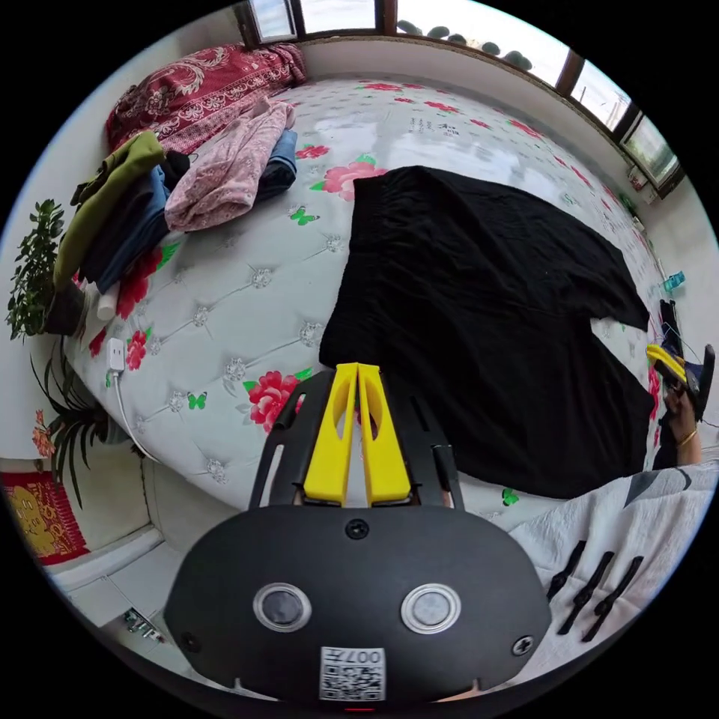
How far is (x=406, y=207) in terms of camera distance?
0.889 ft

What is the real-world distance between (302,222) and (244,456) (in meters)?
0.349

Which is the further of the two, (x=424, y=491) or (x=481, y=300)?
(x=481, y=300)

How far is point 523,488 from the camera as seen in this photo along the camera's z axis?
20.9 cm

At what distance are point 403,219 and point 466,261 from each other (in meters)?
0.113

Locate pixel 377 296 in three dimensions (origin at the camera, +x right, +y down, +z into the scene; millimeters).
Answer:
(21, -87, 251)

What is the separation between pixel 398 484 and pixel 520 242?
41.6 cm

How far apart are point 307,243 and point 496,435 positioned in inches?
14.46

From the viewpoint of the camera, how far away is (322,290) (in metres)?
0.262

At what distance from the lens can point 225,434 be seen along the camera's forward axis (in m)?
0.232

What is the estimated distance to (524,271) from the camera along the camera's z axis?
25.1 cm

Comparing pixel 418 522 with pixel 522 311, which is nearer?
pixel 418 522

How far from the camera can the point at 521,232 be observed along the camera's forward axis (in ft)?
0.882

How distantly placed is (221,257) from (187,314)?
0.352 ft

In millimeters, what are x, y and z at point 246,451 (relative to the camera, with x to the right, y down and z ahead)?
(-143, 106, 228)

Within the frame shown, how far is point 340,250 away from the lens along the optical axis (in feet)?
0.890

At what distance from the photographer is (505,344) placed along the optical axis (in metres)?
0.237

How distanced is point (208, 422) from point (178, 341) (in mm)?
140

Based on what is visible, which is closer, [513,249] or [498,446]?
[498,446]

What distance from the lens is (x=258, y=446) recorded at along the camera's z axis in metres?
0.229

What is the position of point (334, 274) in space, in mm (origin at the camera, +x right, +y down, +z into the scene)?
(-36, -123, 266)
